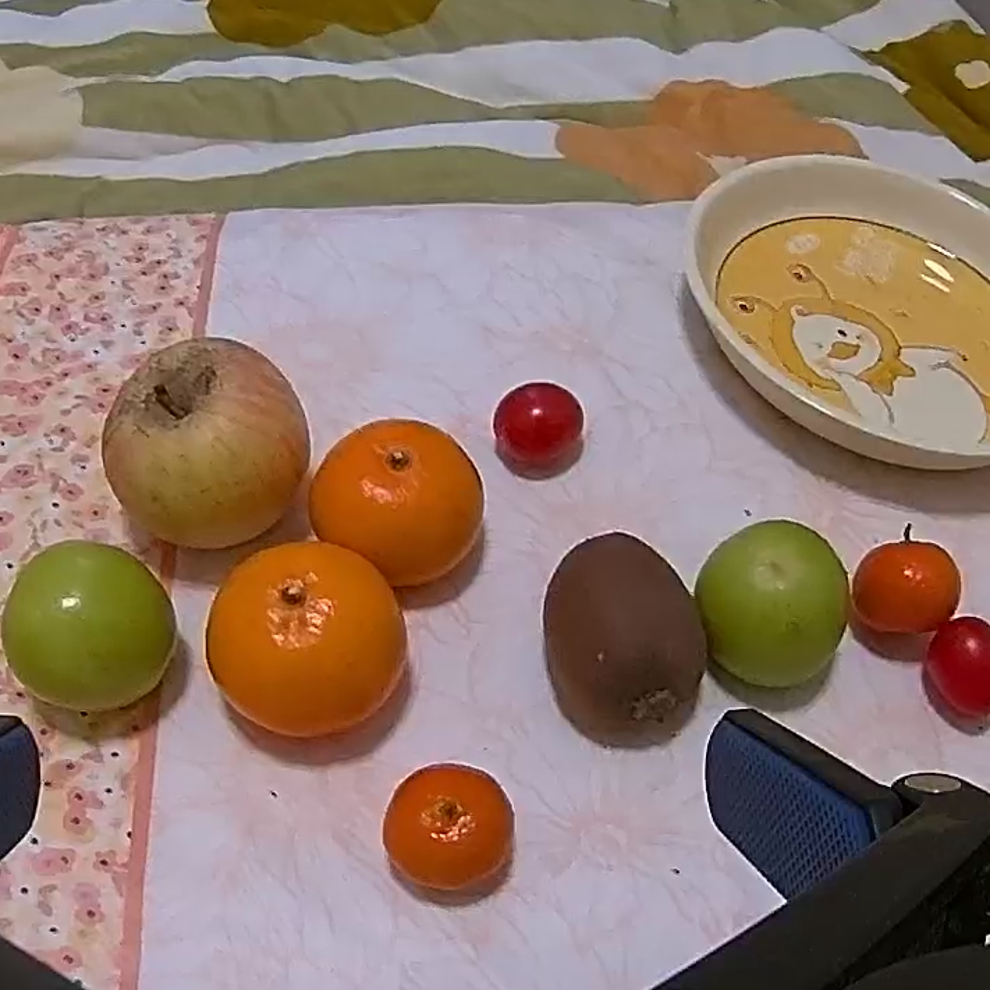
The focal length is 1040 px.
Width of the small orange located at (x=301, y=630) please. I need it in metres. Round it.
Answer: 0.06 metres.
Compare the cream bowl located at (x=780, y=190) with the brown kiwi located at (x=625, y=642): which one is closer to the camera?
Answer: The brown kiwi.
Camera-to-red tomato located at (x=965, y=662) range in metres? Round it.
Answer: 0.31 metres.
